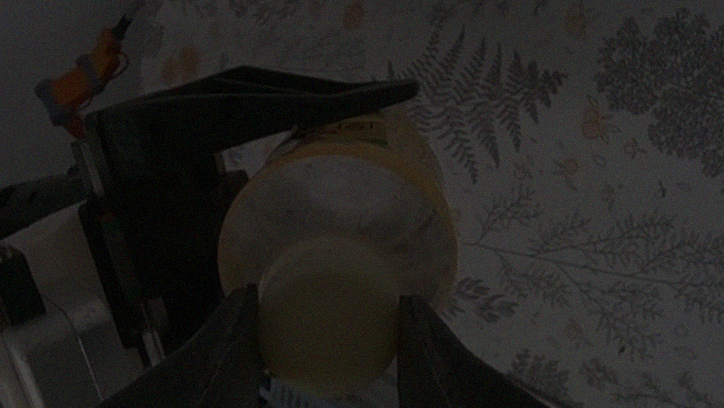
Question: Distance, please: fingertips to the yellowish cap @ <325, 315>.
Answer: 1.2 centimetres.

